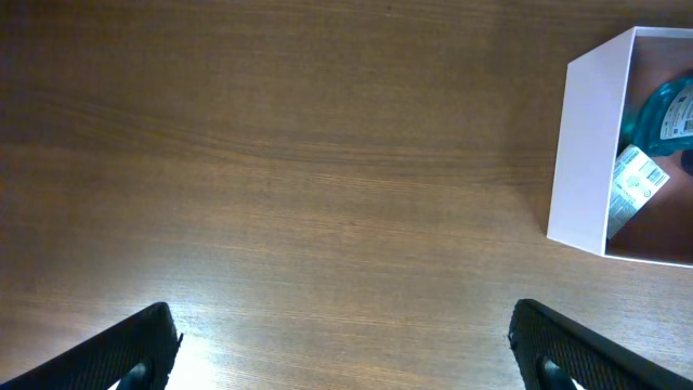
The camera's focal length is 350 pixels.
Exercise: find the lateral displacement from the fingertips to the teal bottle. That's 30.1 cm to the right.
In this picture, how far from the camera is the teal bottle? About 33.8 cm from the camera.
